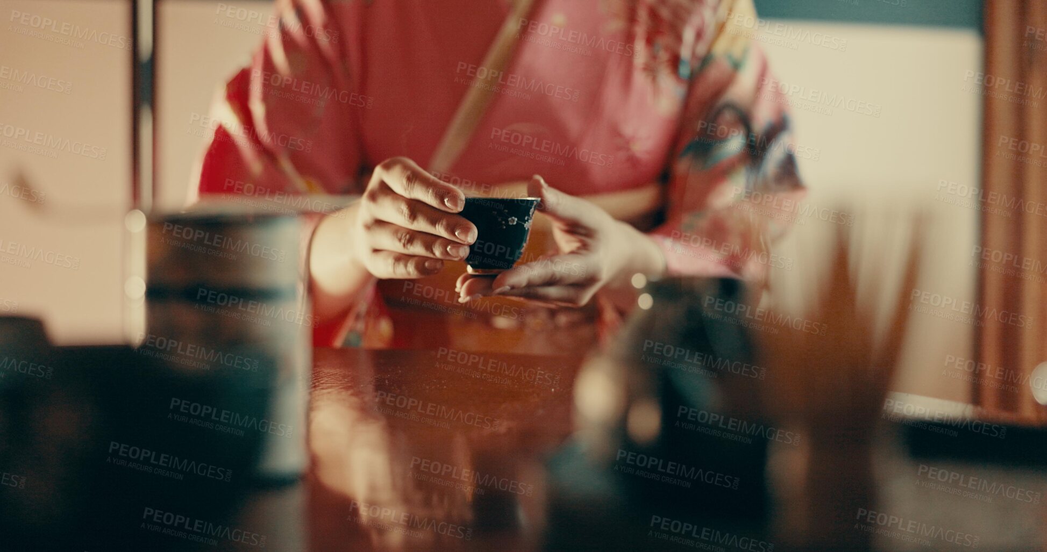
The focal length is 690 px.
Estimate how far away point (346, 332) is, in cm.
77.2
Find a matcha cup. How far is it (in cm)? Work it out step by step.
Pixel: (497, 231)
Edges: (481, 273), (512, 198)
Span in pixels = sqrt((512 - 481)^2 + (273 - 198)^2) = 81 px
True span ≈ 6.2 cm
Distance from the camera = focal length * true span / span in pixels = 690 * 6.2 / 81 = 52.8 cm
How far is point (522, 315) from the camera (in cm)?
78.3
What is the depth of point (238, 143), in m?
0.76
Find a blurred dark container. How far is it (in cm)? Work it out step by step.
Pixel: (236, 322)
Edges: (196, 210), (290, 479)
Span in pixels = sqrt((290 - 196)^2 + (479 - 210)^2) = 285 px
True span ≈ 12.1 cm
Distance from the camera = focal length * true span / span in pixels = 690 * 12.1 / 285 = 29.3 cm
